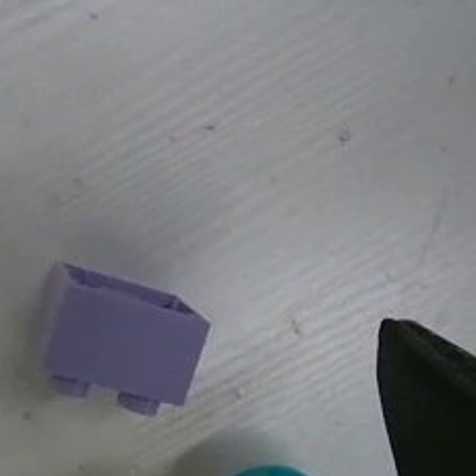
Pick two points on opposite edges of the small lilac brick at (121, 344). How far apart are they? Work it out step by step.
True span ≈ 3.3 cm
Edges: (46, 322), (197, 366)
Apparent span = √((197 − 46)² + (366 − 322)²) = 157 px
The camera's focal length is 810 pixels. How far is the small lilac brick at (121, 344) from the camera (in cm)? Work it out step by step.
Depth = focal length × true span ÷ apparent span = 810 × 3.3 ÷ 157 = 17.0 cm
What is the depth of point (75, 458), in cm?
20.0
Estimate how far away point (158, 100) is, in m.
0.194
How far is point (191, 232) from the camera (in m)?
0.200
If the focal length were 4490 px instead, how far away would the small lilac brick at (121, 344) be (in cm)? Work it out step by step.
Depth = focal length × true span ÷ apparent span = 4490 × 3.3 ÷ 157 = 94.4 cm
